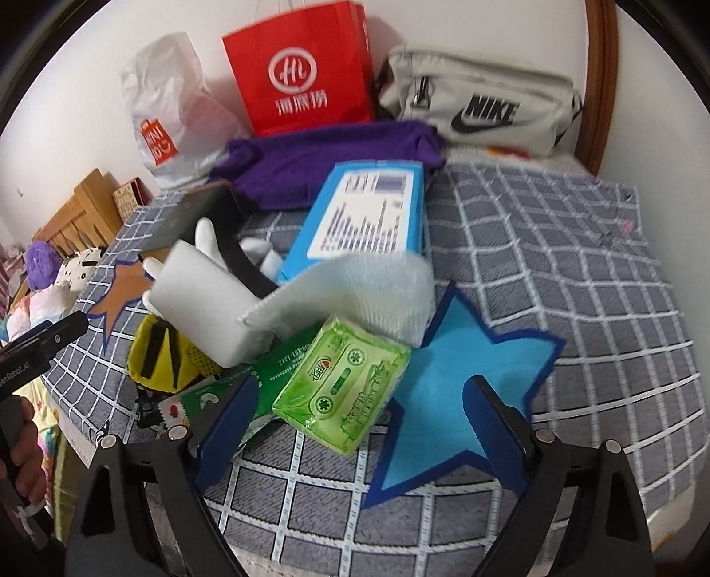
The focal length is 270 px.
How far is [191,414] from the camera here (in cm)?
15.8

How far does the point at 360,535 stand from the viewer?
0.375ft

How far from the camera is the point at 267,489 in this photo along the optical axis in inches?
5.49

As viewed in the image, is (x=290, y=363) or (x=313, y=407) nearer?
(x=313, y=407)

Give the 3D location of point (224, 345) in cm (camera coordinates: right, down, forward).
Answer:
(-8.1, 2.6, 14.7)

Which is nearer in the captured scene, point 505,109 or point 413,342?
point 413,342

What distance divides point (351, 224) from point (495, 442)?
0.160 m

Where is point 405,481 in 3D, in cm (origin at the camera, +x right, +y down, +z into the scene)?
(2.6, 10.4, 13.3)

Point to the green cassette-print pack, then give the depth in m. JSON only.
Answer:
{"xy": [342, 382], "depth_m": 0.147}

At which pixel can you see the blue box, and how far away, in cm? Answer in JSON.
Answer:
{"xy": [368, 218], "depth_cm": 18.9}

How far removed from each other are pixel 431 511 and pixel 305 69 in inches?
21.57

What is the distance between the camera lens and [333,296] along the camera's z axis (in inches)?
5.96

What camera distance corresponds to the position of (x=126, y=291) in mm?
279

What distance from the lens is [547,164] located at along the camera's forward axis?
337 millimetres

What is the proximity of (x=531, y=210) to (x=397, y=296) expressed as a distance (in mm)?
243

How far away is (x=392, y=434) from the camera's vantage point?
6.10 inches

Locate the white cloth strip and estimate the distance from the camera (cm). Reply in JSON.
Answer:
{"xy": [355, 293], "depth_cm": 14.8}

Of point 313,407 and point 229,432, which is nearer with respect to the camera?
point 229,432

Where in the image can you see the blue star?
(466, 377)

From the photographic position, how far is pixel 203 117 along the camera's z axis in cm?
34.7

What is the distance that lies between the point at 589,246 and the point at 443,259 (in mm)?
178
